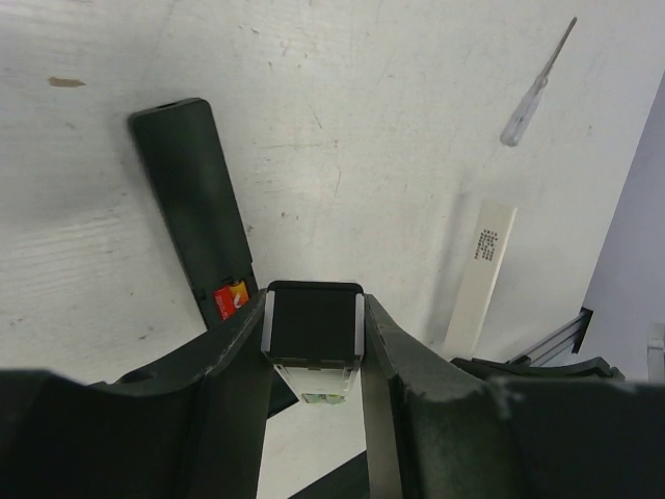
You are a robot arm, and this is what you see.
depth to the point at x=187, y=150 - 19.2 centimeters.
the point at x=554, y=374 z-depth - 32.6 centimeters.
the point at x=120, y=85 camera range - 17.8 centimeters.
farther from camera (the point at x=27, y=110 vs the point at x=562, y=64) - The point at x=562, y=64.
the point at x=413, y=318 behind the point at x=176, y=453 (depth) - 32.8 centimeters.
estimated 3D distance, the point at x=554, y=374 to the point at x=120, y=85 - 35.4 centimeters.
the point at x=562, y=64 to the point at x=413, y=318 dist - 28.4 centimeters.
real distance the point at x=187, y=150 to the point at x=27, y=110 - 6.2 centimeters.
